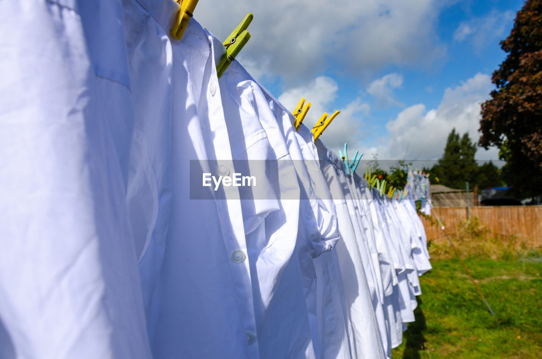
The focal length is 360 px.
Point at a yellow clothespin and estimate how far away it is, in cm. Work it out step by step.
Pixel: (234, 44)
Opposite edges: (217, 75), (251, 13)
Span in pixels = √((251 − 217)² + (75 − 13)²) = 71 px
Physical span ≈ 7.7 cm
Depth = focal length × physical span ÷ span in pixels = 360 × 7.7 ÷ 71 = 39.0 cm
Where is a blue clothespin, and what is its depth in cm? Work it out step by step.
Pixel: (346, 160)
Opposite edges: (344, 143), (347, 175)
Span in pixels = √((347 − 344)² + (175 − 143)²) = 32 px
Physical span ≈ 6.7 cm
Depth = focal length × physical span ÷ span in pixels = 360 × 6.7 ÷ 32 = 75.4 cm
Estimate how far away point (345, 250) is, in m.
0.595
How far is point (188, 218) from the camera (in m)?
0.332
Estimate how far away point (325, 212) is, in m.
0.488
